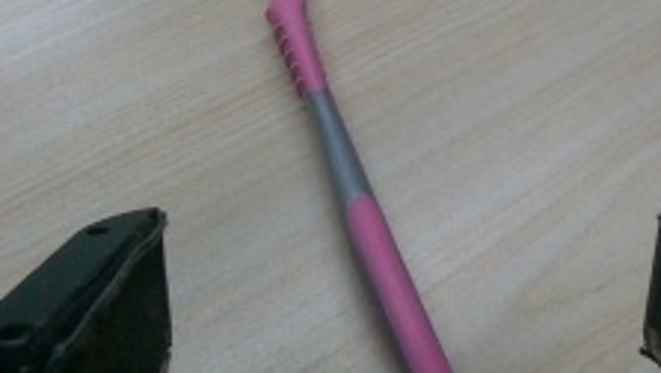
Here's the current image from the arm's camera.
distance from camera to the pink-and-grey toothbrush seen at (342, 143)?
about 15.1 cm
Is it more than 7.8 cm from the camera to point (161, 84)? Answer yes or no.
yes
quick check: point (588, 344) or point (143, 241) closer to cam?
point (143, 241)
Is point (635, 28) or is point (333, 146) the farther one from the camera?
point (635, 28)
Give the 3D distance separating the pink-and-grey toothbrush seen at (342, 143) and point (635, 28).
about 9.5 cm
Let me check the distance from point (161, 84) to point (588, 344).
about 12.1 cm
